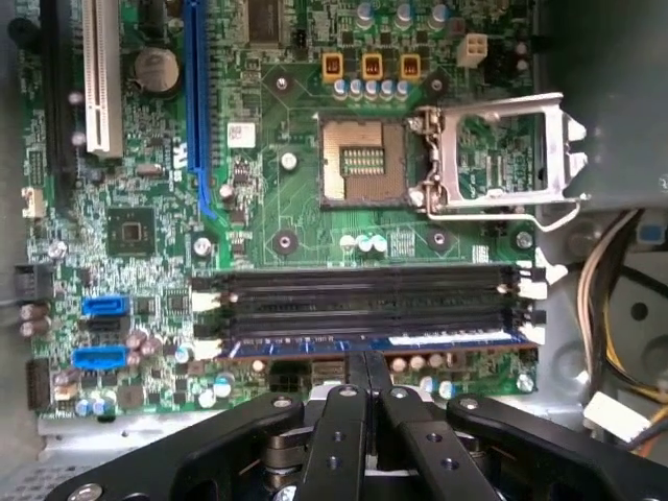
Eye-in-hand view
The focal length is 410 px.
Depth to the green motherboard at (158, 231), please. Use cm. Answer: 19.3 cm.
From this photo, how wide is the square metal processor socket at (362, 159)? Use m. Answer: 0.040 m.
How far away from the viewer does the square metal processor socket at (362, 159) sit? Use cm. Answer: 19.8 cm.
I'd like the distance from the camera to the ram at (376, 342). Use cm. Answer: 18.6 cm.
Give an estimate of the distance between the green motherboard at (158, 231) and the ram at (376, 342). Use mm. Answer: 114 mm.
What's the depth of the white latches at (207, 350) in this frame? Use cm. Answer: 17.9 cm.
